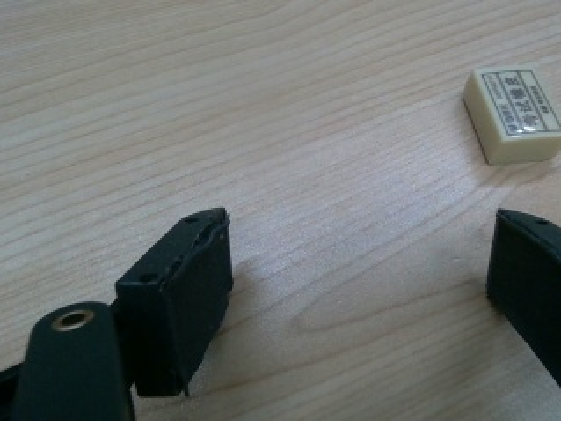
Find the distance between the small white eraser and the camera. 11.7 cm.
The small white eraser, length end to end? 3.4 cm.
